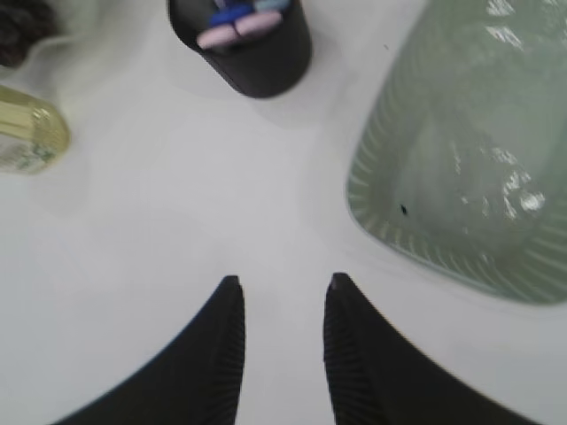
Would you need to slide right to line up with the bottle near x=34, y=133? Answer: No
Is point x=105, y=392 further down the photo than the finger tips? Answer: Yes
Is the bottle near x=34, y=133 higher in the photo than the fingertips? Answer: Yes
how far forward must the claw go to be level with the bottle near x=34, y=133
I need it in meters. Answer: Approx. 0.247 m
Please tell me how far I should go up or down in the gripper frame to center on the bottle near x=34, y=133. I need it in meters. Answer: Down 0.027 m
